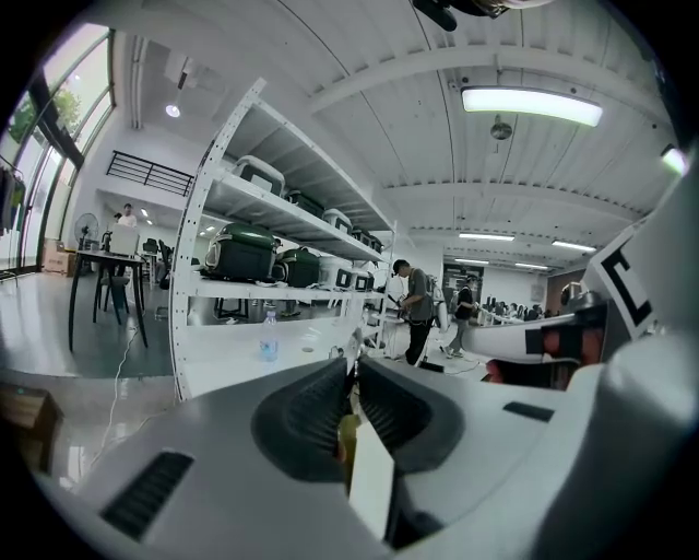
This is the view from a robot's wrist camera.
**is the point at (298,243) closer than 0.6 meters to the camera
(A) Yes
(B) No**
(B) No

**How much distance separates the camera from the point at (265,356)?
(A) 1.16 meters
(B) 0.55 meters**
(B) 0.55 meters

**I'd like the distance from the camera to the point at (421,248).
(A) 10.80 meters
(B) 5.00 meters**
(B) 5.00 meters

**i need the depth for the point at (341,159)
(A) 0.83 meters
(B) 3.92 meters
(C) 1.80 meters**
(C) 1.80 meters

